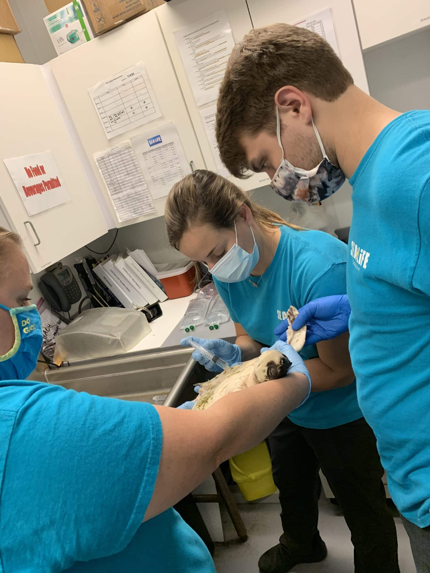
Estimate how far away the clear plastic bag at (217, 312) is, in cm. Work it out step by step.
Edge pixels: (217, 294), (217, 329)
Actual span parallel to the image plane ≈ 18.6 cm
Span in pixels = 329 - 294 = 35 px
Focal length ≈ 380 px
Depth = focal length * actual span / span in pixels = 380 * 18.6 / 35 = 201.9 cm
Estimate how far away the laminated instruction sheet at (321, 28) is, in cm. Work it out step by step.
Edge pixels: (294, 23), (339, 55)
Actual span parallel to the image plane ≈ 25.8 cm
Span in pixels = sqrt((339 - 294)^2 + (55 - 23)^2) = 55 px
Depth = focal length * actual span / span in pixels = 380 * 25.8 / 55 = 178.3 cm
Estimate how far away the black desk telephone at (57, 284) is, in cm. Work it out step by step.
Edge pixels: (46, 269), (69, 311)
Actual span parallel to the image plane ≈ 28.2 cm
Span in pixels = sqrt((69 - 46)^2 + (311 - 269)^2) = 48 px
Depth = focal length * actual span / span in pixels = 380 * 28.2 / 48 = 223.2 cm
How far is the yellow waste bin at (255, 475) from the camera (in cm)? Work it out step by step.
Edge pixels: (246, 451), (261, 499)
Actual span parallel to the image plane ≈ 25.8 cm
Span in pixels = sqrt((261 - 246)^2 + (499 - 451)^2) = 50 px
Depth = focal length * actual span / span in pixels = 380 * 25.8 / 50 = 196.1 cm
